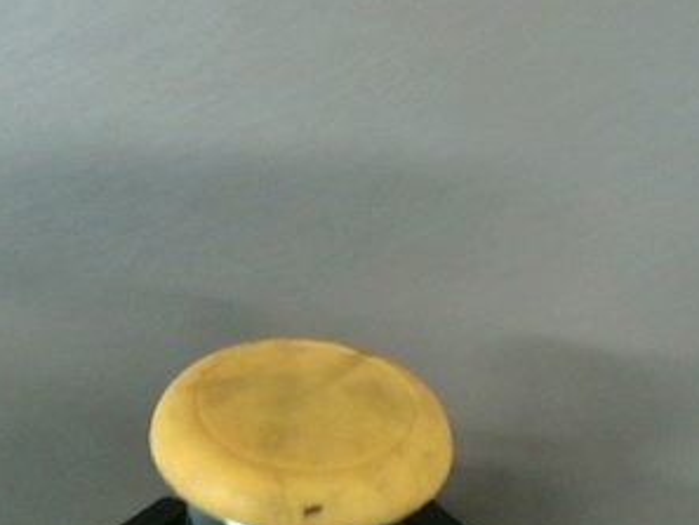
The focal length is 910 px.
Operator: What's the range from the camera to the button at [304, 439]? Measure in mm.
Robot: 123mm from the camera.
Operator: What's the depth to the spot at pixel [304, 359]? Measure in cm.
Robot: The camera is 13.9cm from the spot at pixel [304, 359].
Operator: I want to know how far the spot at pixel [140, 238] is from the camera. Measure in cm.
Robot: 19.9cm.
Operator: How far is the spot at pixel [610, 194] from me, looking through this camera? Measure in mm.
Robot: 192mm, roughly.
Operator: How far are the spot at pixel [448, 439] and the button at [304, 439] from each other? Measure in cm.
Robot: Straight line: 2.0cm.
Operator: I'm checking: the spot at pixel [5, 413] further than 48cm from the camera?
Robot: No
